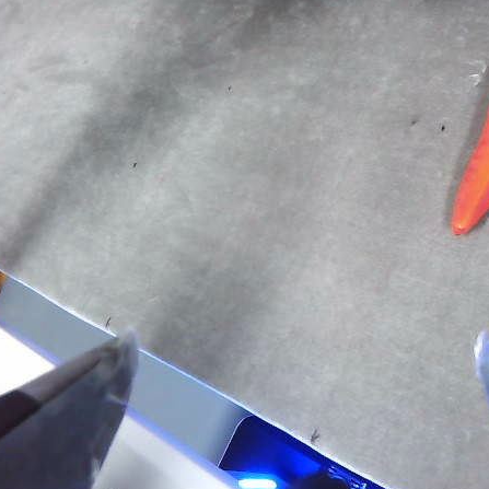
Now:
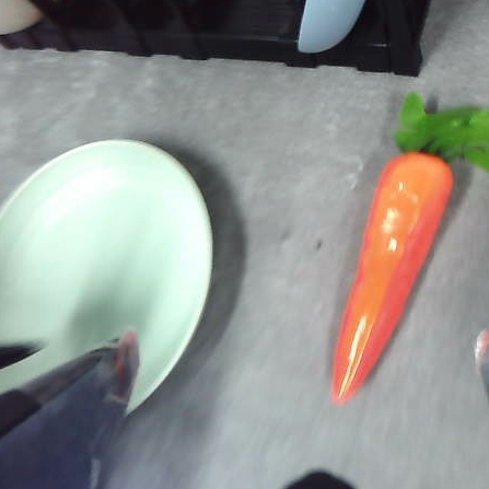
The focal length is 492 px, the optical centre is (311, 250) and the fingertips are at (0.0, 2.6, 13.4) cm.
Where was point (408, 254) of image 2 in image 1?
out of view
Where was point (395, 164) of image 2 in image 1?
out of view
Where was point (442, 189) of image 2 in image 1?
out of view
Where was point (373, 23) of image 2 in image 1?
out of view
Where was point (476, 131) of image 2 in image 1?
out of view
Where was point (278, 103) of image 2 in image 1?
[414, 20]
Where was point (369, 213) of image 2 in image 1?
out of view
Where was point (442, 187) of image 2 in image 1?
out of view
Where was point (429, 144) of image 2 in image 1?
out of view
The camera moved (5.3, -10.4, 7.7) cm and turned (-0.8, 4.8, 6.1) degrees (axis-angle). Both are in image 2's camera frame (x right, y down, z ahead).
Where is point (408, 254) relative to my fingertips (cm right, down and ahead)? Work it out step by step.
Same point in image 1: out of view, so can't triangulate
Depth by eye ≈ 25.9 cm
Right of the camera = (x − centre x) × depth ÷ focal length = (408 − 311) × 25.9 ÷ 492 = 5.1 cm
Down from the camera = (y − centre y) × depth ÷ focal length = (254 − 250) × 25.9 ÷ 492 = 0.2 cm
Offset = (right, down, depth) − fingertips = (5.1, 0.2, 25.9) − (0.0, 2.6, 13.4) = (5.1, -2.4, 12.5) cm
Between the fingers? no
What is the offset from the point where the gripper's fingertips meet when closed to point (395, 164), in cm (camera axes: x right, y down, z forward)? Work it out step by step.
Same point in image 1: out of view, so can't triangulate
Depth by eye ≈ 26.8 cm
Right of the camera = (x − centre x) × depth ÷ focal length = (395 − 311) × 26.8 ÷ 492 = 4.6 cm
Down from the camera = (y − centre y) × depth ÷ focal length = (164 − 250) × 26.8 ÷ 492 = -4.7 cm
Offset = (right, down, depth) − fingertips = (4.6, -4.7, 26.8) − (0.0, 2.6, 13.4) = (4.6, -7.3, 13.4) cm
Between the fingers? no
